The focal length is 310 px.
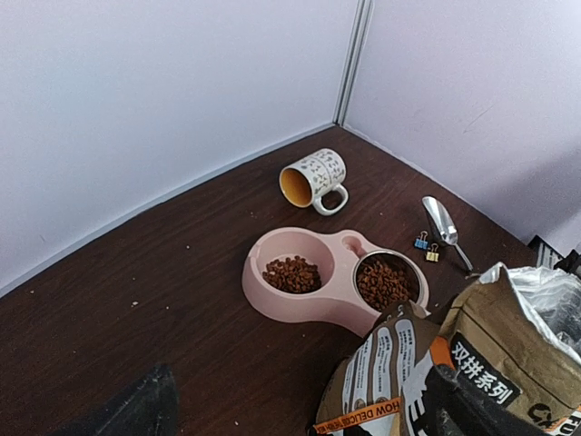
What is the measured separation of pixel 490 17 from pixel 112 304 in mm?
975

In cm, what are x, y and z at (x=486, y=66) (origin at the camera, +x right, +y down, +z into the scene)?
(46.0, -39.4, 58.0)

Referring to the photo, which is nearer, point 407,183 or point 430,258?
point 430,258

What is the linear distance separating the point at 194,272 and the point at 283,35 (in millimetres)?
534

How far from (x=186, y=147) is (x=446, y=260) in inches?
22.87

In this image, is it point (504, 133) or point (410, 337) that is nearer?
point (410, 337)

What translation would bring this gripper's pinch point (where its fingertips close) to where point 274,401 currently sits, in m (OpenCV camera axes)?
(-0.032, 0.175, 0.266)

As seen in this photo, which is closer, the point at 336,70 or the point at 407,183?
the point at 407,183

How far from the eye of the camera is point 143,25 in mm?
372

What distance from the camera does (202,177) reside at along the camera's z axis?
0.654 m

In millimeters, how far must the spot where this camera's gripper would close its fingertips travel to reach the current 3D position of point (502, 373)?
129

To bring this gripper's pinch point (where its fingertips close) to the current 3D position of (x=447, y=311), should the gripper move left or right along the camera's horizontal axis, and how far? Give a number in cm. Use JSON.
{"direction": "right", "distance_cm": 9.3}

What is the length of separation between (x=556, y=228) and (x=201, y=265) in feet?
2.861

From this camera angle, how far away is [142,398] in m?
0.070

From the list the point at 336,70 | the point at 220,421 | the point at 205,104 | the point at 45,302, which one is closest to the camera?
the point at 220,421

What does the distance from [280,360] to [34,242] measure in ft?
1.574

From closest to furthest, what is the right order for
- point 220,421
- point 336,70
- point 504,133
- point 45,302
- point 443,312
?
point 443,312 → point 220,421 → point 45,302 → point 504,133 → point 336,70

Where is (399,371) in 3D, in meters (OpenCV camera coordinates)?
(0.083, 0.117, 0.223)

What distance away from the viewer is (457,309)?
16.5cm

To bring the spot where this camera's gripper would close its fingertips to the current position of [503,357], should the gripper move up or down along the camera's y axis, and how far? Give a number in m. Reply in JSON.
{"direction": "down", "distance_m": 0.021}

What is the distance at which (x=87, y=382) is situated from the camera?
320mm

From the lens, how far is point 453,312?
16.6 cm

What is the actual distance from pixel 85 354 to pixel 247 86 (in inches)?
23.46

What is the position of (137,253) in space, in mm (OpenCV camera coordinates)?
(-284, 45, 488)

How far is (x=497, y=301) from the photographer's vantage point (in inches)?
5.63

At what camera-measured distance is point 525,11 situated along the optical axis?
43.8cm

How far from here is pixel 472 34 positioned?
559 mm
